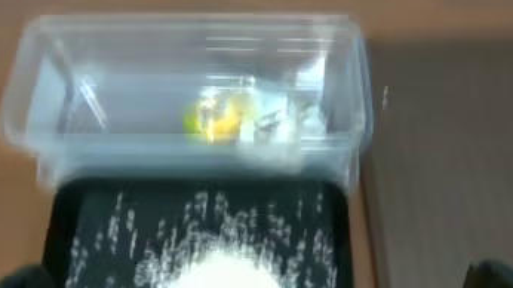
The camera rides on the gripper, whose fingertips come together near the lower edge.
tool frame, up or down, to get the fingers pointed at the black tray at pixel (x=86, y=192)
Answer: Go down.
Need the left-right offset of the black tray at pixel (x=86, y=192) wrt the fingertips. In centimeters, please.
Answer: Just about 17.1 cm left.
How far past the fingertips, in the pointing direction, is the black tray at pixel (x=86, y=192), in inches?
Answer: Looks like 12.9 in.
